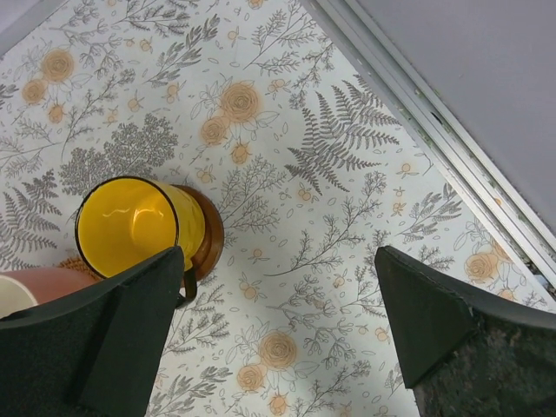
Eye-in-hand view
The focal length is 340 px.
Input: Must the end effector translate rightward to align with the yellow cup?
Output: nope
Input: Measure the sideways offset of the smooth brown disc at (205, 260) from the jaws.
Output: left 3.0 inches
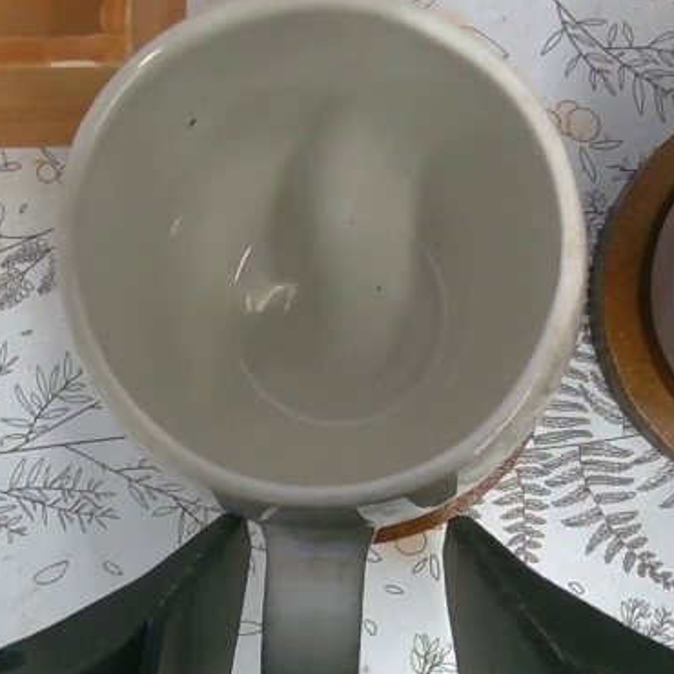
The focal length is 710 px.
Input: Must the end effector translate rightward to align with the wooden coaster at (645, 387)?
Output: yep
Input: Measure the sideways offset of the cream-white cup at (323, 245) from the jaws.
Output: left 0.2 inches
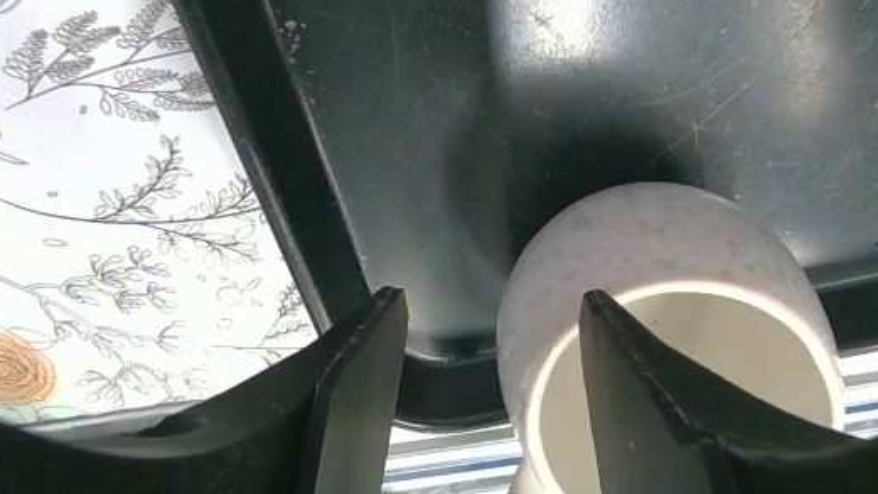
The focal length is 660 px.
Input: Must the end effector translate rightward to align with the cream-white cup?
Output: yep
